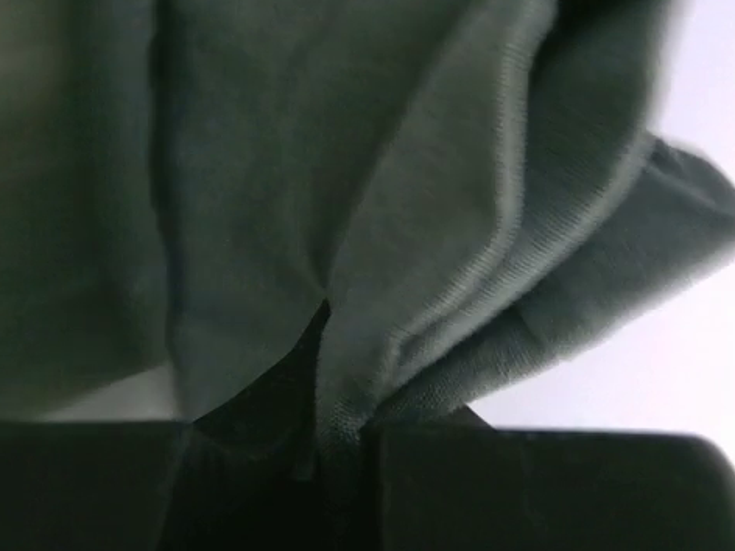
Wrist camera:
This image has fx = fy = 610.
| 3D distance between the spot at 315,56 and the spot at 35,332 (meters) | 0.104 |
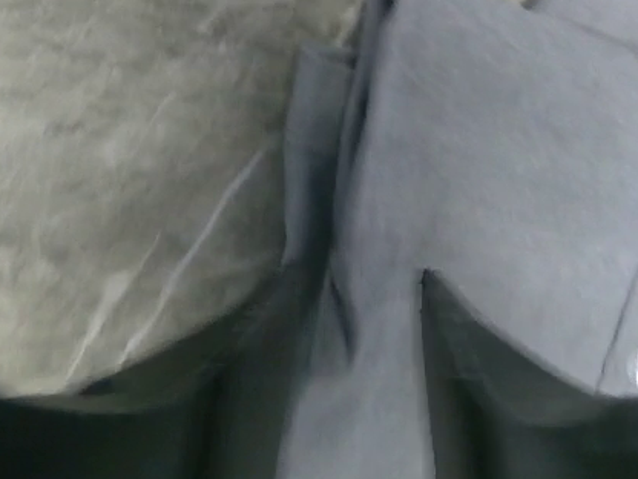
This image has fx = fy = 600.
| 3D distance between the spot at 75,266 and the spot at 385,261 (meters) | 0.084 |
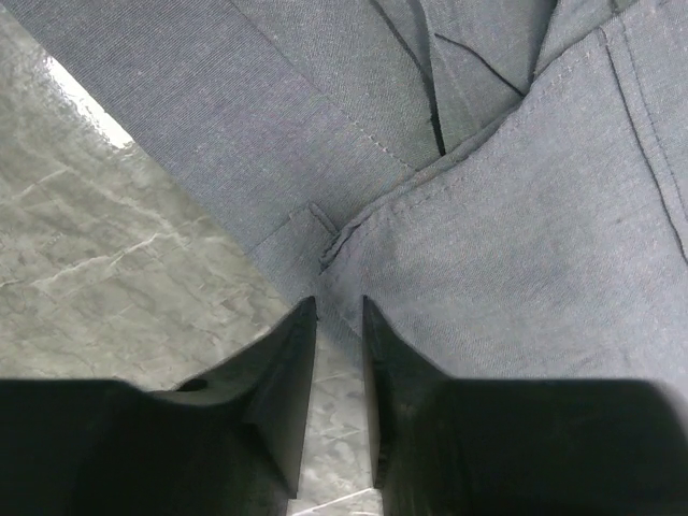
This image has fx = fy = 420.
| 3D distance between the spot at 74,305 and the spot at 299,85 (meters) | 0.111 |
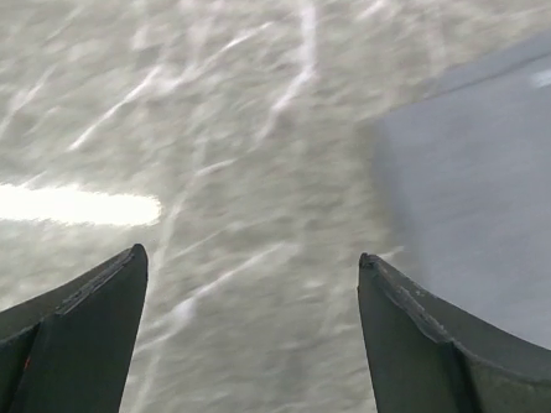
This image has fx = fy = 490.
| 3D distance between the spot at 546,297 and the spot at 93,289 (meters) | 0.329 |
